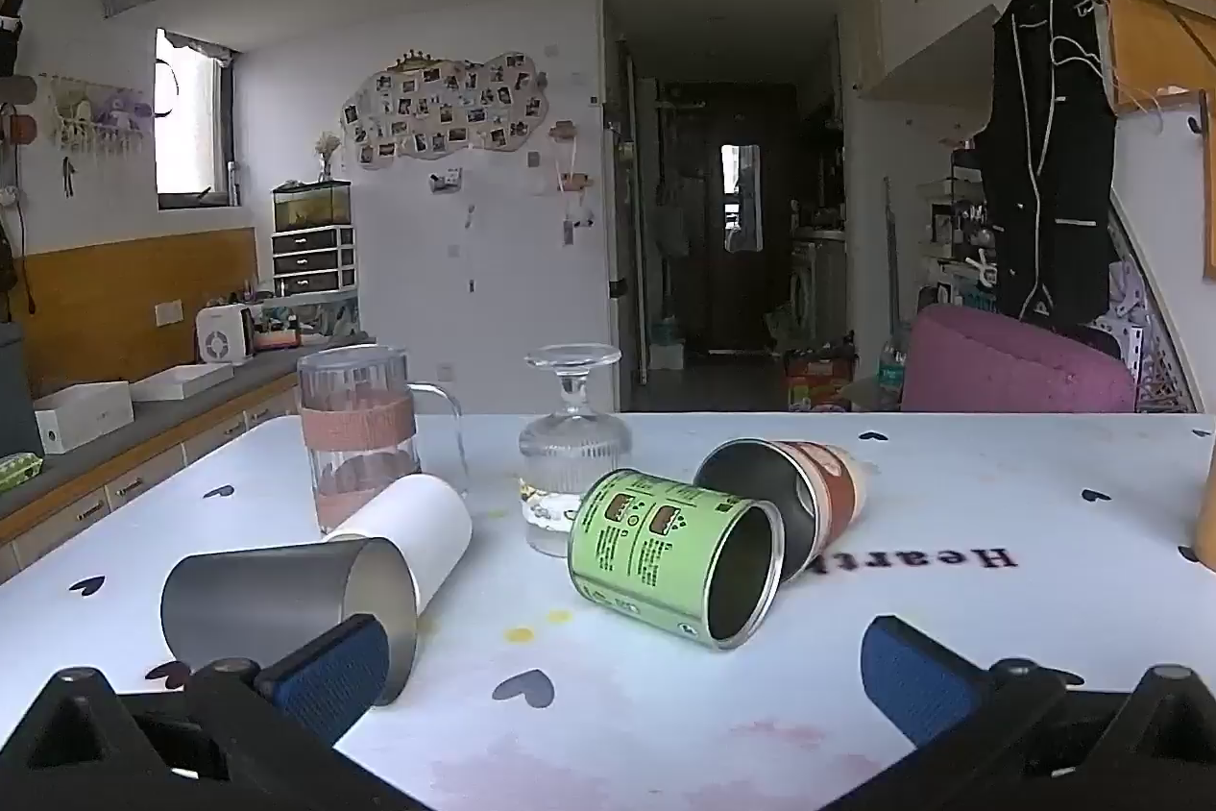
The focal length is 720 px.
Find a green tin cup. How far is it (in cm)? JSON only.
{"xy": [675, 556], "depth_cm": 29.9}
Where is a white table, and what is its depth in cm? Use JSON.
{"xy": [963, 619], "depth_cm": 32.8}
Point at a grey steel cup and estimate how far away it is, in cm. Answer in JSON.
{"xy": [291, 609], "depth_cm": 25.2}
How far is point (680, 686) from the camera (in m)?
0.29
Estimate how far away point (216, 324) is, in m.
2.30
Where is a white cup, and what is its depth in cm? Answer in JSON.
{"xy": [416, 528], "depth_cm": 34.0}
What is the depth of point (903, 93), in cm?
216.2
